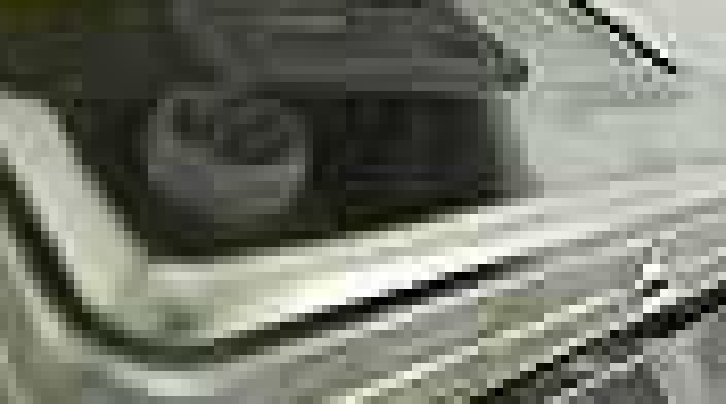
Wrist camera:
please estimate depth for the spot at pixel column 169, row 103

228 millimetres.

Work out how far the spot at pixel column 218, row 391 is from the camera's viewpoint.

193 millimetres.

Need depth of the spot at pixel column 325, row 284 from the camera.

222 millimetres.

